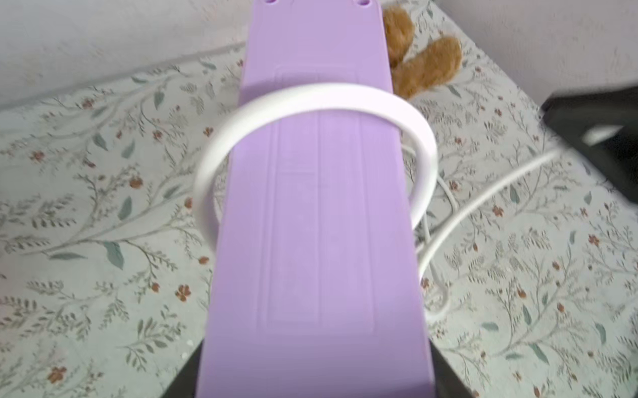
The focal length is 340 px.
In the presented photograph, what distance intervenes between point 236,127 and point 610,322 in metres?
0.59

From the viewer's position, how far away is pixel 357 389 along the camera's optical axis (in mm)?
72

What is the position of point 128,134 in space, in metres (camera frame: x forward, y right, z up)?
(0.455, -0.258, 0.084)

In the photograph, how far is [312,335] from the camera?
0.246 feet

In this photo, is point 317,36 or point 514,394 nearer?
point 317,36

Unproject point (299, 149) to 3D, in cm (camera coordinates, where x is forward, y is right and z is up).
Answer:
(9.3, -0.5, 1.3)

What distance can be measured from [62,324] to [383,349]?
15.85 inches

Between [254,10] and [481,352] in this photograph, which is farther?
[481,352]

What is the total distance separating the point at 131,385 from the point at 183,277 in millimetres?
102

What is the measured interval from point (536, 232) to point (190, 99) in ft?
1.81

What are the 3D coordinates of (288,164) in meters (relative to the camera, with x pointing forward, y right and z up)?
(0.091, -0.008, 0.009)

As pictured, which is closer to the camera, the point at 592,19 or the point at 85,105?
the point at 85,105

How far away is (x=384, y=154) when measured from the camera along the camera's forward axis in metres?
0.09

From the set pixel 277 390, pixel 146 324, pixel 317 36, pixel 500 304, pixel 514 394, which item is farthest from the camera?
pixel 500 304

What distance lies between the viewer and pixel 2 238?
379 mm

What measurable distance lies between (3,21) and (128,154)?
0.19 meters

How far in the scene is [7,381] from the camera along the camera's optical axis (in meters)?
0.33

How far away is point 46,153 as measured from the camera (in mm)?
424

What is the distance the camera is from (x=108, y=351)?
1.172 ft

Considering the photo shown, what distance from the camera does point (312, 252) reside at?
0.270ft

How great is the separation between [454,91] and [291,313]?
0.63m

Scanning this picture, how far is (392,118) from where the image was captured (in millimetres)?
96

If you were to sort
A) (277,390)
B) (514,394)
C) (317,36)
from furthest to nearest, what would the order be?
(514,394)
(317,36)
(277,390)
